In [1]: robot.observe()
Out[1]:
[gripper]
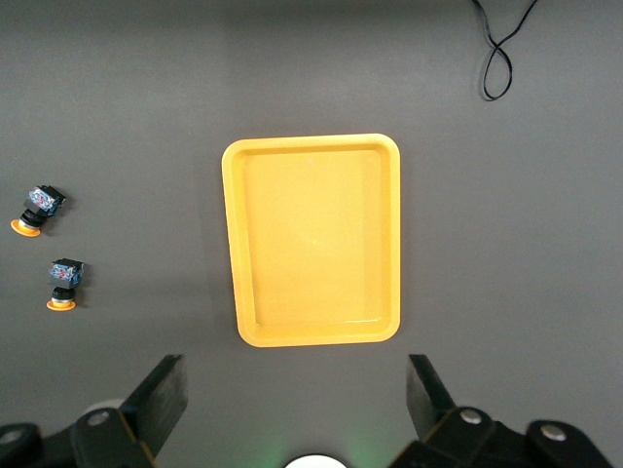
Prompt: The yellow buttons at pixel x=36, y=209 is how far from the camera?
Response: 57.7 centimeters

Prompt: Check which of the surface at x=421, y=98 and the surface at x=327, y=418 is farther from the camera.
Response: the surface at x=327, y=418

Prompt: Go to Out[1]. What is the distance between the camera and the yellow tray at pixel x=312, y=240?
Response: 61.6 centimeters

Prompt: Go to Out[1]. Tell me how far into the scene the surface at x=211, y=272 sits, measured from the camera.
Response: 62.9 centimeters

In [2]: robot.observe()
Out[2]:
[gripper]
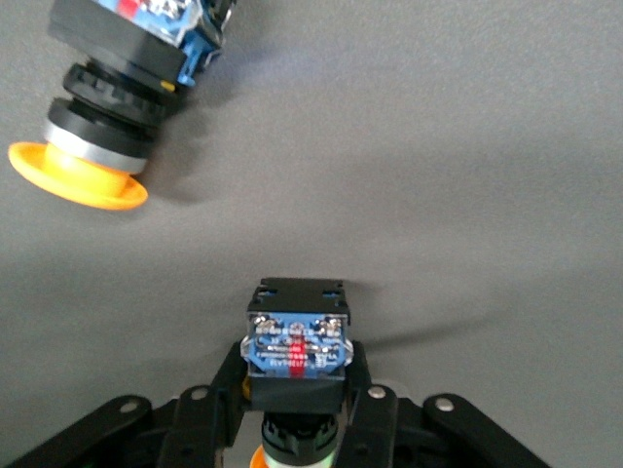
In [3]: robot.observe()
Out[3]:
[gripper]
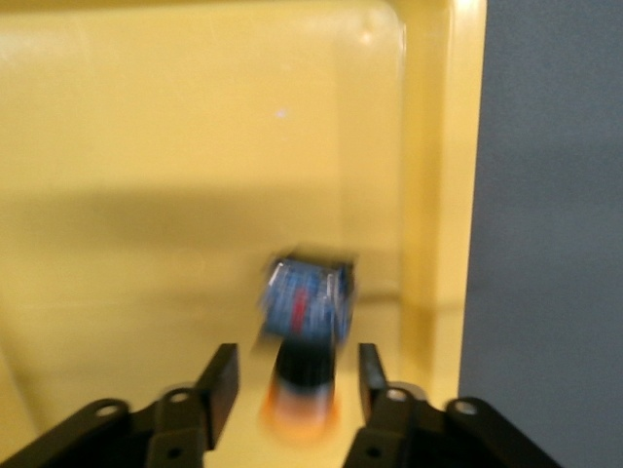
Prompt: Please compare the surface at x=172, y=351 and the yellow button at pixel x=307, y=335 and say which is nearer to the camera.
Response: the yellow button at pixel x=307, y=335

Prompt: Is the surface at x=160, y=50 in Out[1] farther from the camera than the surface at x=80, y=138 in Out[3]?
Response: yep

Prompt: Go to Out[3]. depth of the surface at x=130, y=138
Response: 16.9 centimeters

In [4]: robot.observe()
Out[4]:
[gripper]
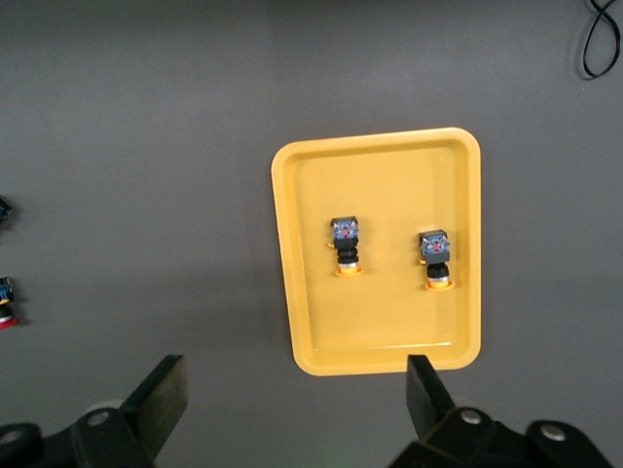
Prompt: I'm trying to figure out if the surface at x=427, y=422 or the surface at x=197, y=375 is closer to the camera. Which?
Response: the surface at x=427, y=422

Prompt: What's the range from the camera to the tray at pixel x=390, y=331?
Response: 56.1 centimeters

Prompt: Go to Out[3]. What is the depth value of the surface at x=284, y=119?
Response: 17.1 centimeters

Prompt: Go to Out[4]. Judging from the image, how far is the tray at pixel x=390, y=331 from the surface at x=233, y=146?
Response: 35.1 centimeters

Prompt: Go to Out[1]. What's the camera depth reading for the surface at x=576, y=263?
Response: 62.8 centimeters

